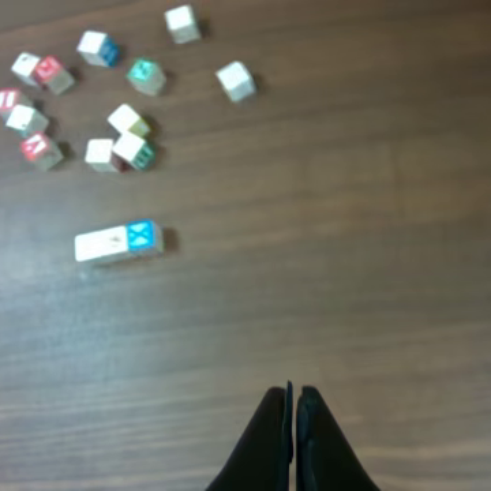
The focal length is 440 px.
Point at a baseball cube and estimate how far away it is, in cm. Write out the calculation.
Position in the image: (235, 77)
Opposite edges: (228, 64), (245, 97)
Span in pixels = √((245 − 228)² + (97 − 64)²) = 37 px
Physical span ≈ 4.3 cm
Distance = focal length × physical span / span in pixels = 440 × 4.3 / 37 = 51.1 cm
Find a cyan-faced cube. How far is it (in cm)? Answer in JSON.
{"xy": [147, 77], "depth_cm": 55.3}
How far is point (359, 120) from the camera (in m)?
0.536
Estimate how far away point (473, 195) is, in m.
0.495
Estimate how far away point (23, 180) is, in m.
0.565
